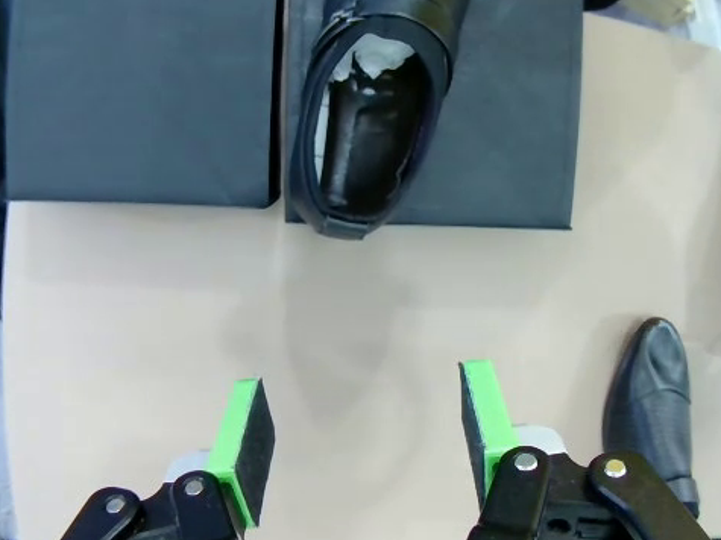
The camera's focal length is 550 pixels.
Point 641,402 from point 557,507, distance (mm)? 388 millimetres.
What is the Euclidean distance between point 3,493 and point 702,193 (mm)? 1774 millimetres.
Report the depth value at point 557,507. I need it in mm. 95 millimetres.
depth of point 702,193
I need it in mm. 466 millimetres.
How far is it from point 351,422 over to point 204,364 (mm)? 131 millimetres.
Is point 3,493 farther from the camera than point 351,422? Write 1 for yes and 0 for no. 1
camera to point 204,364 distance pls
I need it in mm. 441 millimetres.
What's the depth to point 532,237 (mm)? 455 millimetres.
